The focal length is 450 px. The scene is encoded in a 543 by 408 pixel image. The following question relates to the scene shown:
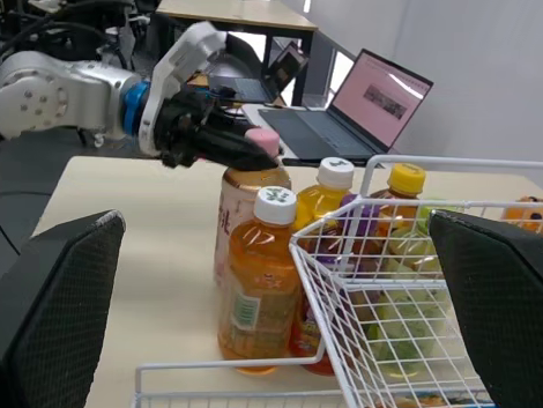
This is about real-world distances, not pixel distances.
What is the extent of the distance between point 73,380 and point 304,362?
1.015 ft

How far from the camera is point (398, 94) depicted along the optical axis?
1204 millimetres

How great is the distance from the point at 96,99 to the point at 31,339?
0.35m

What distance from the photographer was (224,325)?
15.25 inches

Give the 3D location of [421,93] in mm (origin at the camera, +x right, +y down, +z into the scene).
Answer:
(378, -281, 1154)

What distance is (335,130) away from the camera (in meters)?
1.25

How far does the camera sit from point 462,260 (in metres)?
0.09

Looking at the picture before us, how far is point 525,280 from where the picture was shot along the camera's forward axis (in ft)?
0.24

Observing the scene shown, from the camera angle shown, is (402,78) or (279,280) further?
(402,78)

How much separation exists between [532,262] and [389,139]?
1.16 m

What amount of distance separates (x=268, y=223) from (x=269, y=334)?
0.315ft

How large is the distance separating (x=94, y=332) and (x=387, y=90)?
4.097ft

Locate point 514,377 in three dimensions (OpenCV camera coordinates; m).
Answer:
(0.040, 0.029, 0.078)

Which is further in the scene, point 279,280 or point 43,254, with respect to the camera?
point 279,280

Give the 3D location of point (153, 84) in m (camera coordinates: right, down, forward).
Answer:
(-0.099, -0.100, 0.370)

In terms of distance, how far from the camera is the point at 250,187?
38.8 cm

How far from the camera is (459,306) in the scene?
3.78 inches

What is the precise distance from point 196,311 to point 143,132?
0.19 metres

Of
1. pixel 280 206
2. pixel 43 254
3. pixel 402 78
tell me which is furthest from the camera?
pixel 402 78

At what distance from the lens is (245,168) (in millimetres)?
386

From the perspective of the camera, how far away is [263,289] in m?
0.34

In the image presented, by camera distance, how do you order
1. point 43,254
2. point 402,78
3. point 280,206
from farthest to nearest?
point 402,78 > point 280,206 > point 43,254
